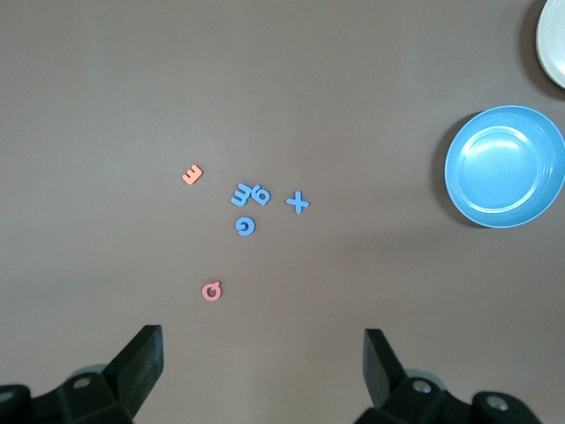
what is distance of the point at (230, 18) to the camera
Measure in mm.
556 mm
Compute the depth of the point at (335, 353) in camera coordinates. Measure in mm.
627 mm
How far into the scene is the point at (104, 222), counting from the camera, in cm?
60.5 cm
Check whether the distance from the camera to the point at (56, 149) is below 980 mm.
yes
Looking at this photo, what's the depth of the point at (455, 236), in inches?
23.4 in
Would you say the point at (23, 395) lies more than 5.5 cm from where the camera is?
yes
